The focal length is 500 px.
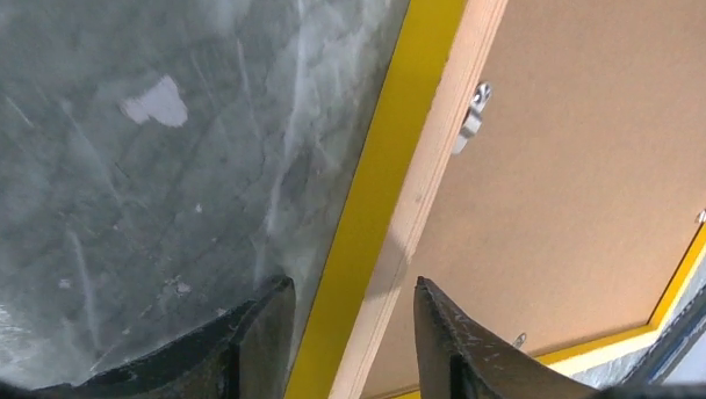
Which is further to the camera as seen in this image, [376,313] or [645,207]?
[645,207]

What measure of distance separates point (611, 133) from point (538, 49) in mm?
77

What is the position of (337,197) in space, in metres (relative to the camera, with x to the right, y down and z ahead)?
(-0.004, 0.000, 0.151)

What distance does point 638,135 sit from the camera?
23.5cm

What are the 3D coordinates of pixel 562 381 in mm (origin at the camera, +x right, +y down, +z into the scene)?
(32, 27, 73)

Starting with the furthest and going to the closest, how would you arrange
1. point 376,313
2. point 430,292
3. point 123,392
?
point 376,313 > point 430,292 > point 123,392

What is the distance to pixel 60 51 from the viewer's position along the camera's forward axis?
0.317ft

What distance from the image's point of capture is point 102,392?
6.5 cm

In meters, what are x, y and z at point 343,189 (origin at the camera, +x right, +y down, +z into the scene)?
(-0.003, -0.003, 0.151)

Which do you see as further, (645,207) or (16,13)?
(645,207)

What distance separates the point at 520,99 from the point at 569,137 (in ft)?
0.137

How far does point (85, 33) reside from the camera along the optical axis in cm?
9.8

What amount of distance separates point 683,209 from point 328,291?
0.890ft

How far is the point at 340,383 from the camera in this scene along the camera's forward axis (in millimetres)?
158

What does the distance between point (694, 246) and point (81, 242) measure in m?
0.394

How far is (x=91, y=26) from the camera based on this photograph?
98mm

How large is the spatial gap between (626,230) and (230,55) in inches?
9.60

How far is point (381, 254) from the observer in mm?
145

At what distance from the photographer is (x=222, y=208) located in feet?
0.425

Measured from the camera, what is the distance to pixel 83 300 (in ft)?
0.386

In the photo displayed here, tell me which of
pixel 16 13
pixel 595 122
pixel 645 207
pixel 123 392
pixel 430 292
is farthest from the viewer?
pixel 645 207

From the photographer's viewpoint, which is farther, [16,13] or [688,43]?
[688,43]

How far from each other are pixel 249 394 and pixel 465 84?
0.315 feet
